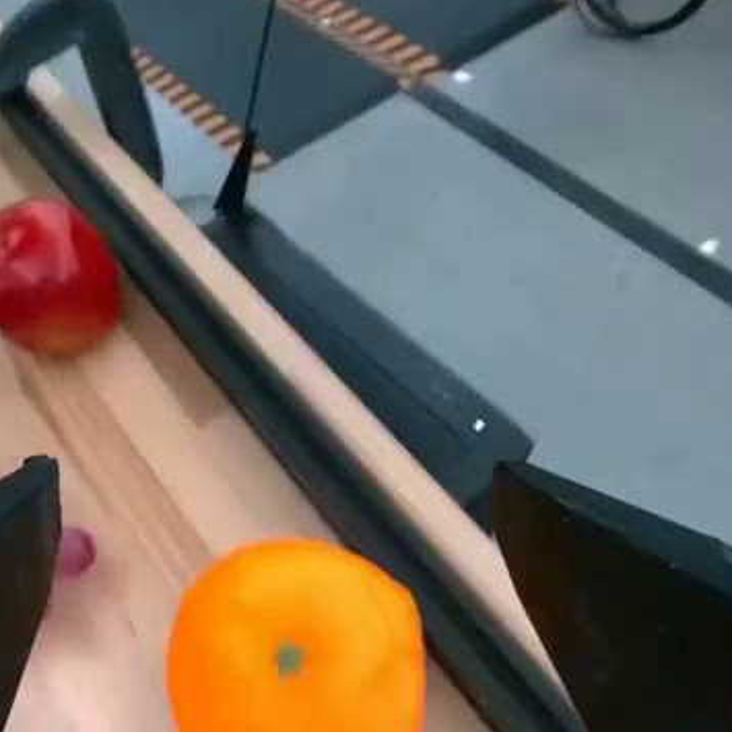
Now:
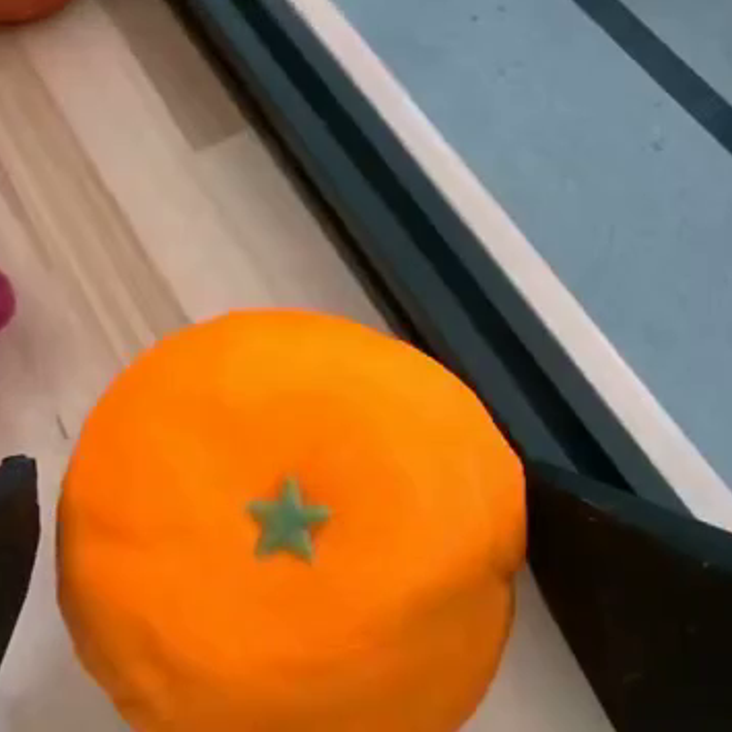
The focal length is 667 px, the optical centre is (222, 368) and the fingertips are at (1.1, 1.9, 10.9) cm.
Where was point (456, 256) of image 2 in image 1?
[359, 488]
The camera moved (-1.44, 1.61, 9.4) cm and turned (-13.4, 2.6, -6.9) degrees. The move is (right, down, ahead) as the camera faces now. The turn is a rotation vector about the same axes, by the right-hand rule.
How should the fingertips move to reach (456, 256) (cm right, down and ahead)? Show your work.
Match in image 1: (359, 488)
Lens distortion: small
Without the rotation = (359, 488) rotated by (13.4, -2.6, 6.9) degrees = (320, 344)
Disparity in x = 320 - 456 = -136 px
Pixels from centre = 320 - 222 = 98 px
Depth = (focal length · move right - pixels from centre · move ahead) / disparity = (667 · (-1.44) - 98 · 9.4) / (-136) = (-960.48 - 921.2) / (-136) = -1881.68 / (-136) = 13.8 cm
Right of the camera = (x - centre x) · depth / focal length = (456 - 222) · 13.8 / 667 = 4.8 cm
Down from the camera = (y - centre y) · depth / focal length = (256 - 368) · 13.8 / 667 = -2.3 cm
From the fingertips = (right, down, depth) - fingertips = (4.8, -2.3, 13.8) - (1.1, 1.9, 10.9) = (3.7, -4.2, 2.9) cm
Between the fingers? no
